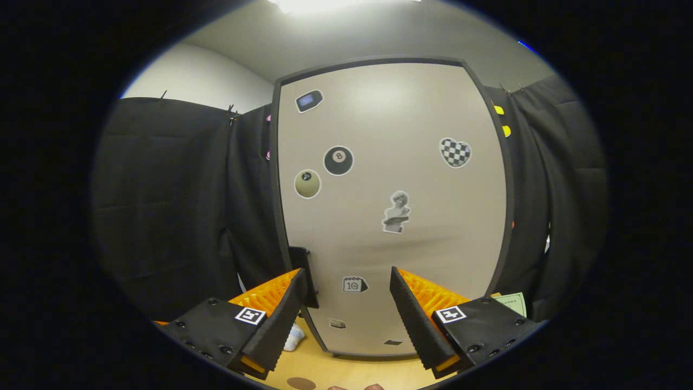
Pixel x=390, y=103 sits 21.5 cm from the camera.
The depth of pixel x=351, y=306 is 26.5 cm.
Pixel x=288, y=92 has a depth from the camera of 24.6 cm.
